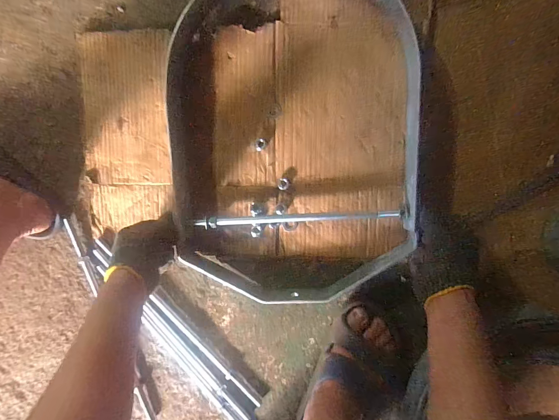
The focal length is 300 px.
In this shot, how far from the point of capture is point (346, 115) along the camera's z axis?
1.591ft

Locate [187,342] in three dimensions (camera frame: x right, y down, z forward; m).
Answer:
(-0.176, 0.252, 0.578)

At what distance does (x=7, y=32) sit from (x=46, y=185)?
0.293 meters

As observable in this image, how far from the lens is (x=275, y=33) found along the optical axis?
48.0 centimetres

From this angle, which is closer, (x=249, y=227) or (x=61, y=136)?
(x=249, y=227)

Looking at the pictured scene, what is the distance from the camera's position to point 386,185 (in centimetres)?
49.0

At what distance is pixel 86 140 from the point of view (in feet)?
1.789

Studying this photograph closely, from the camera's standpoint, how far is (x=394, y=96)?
471mm

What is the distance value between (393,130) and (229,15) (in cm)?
32.8

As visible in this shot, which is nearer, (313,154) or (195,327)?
(313,154)

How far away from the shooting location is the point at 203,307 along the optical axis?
22.37 inches

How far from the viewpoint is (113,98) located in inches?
20.96

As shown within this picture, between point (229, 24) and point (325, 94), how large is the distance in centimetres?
19.4

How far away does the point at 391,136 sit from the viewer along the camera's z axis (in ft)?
1.575

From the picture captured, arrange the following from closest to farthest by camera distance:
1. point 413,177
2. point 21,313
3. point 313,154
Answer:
point 413,177 < point 313,154 < point 21,313

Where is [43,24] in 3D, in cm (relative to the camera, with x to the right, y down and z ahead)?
(-43.0, -33.8, 55.0)

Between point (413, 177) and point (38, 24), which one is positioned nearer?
point (413, 177)

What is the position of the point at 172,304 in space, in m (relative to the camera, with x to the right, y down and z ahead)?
(-0.203, 0.179, 0.573)

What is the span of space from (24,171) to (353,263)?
2.044ft

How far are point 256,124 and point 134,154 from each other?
226mm

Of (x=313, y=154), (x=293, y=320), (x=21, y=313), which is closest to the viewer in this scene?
(x=313, y=154)

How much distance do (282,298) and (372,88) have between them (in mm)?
377

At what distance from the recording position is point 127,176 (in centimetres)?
54.2
